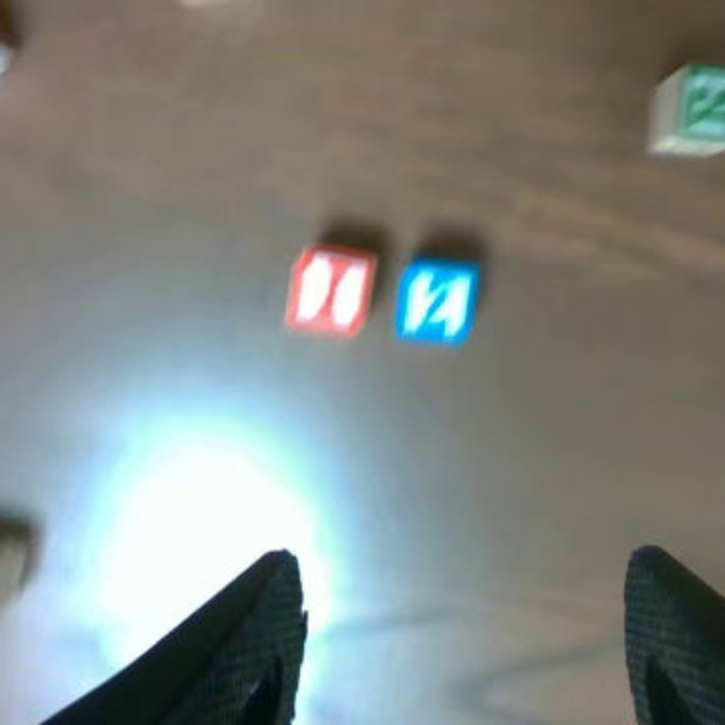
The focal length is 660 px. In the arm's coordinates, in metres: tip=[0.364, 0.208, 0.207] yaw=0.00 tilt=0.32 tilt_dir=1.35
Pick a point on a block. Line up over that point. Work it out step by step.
Block: pixel (699, 111)
Going straight down, the gripper lands at: (423, 382)
Gap right in the picture: about 0.114 m
Gap up in the picture: about 0.118 m
Picture right, in the arm's axes = (cos(yaw), sin(yaw)) = (cos(0.00), sin(0.00)) = (1.000, 0.000)
Picture up, in the arm's axes = (-sin(yaw), cos(yaw)) = (0.000, 1.000)
Move = gap right * picture right + gap up * picture up = 0.114 * (1.000, 0.000) + 0.118 * (0.000, 1.000) = (0.114, 0.118) m
Goal = tip + move = (0.364, 0.208) + (0.114, 0.118) = (0.478, 0.326) m
Distance to move = sqrt(0.114^2 + 0.118^2) = 0.164 m
Lined up already (within 0.02 m)? 0.164 >= 0.02, so no
